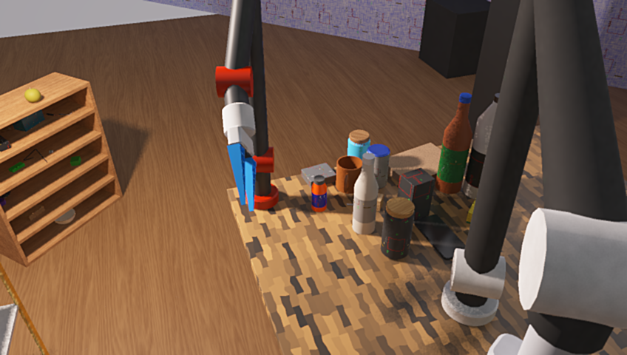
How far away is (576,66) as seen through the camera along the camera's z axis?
21.20 inches

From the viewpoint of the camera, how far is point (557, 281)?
0.396m

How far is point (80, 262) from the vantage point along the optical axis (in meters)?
2.388

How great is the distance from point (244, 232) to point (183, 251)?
1240 mm

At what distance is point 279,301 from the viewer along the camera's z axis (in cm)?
113.1

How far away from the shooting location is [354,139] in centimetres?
145.3

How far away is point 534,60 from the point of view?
2.585 feet

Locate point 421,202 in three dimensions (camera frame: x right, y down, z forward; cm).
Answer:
(28.9, 6.6, 132.5)

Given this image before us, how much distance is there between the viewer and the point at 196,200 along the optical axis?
2773mm

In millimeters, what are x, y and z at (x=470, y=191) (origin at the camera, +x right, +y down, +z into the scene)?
(454, 40, 1427)

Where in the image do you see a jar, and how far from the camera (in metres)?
(397, 228), 1.169 metres

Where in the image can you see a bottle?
[319, 194]

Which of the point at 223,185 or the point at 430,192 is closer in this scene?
the point at 430,192

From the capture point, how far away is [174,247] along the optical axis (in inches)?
97.33

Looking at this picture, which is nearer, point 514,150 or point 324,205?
point 514,150

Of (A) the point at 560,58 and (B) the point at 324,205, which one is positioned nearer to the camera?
(A) the point at 560,58

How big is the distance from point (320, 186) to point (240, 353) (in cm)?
98.4

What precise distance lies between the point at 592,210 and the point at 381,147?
3.317 ft

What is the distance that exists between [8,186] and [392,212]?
1836 millimetres
